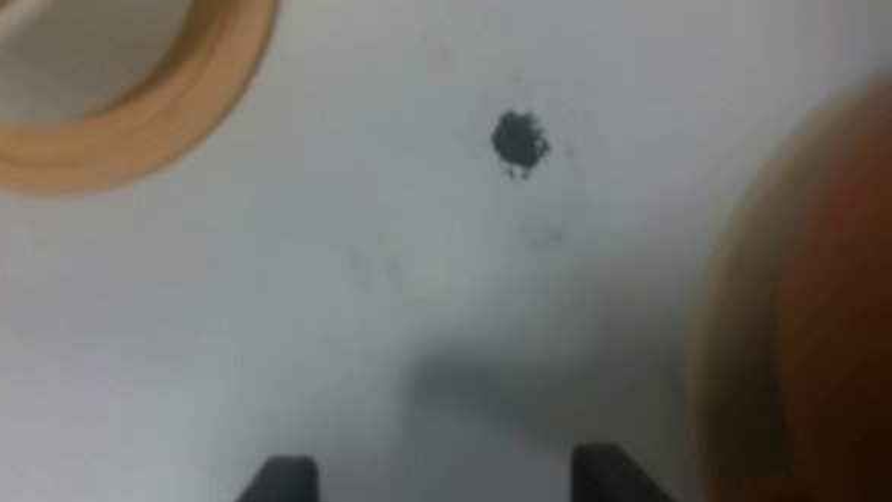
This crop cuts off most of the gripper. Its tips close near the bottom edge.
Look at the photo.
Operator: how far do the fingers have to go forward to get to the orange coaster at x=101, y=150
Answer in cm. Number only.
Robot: 5.2
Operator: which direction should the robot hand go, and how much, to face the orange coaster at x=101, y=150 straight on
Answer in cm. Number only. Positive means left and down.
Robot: (+5.1, -3.1)
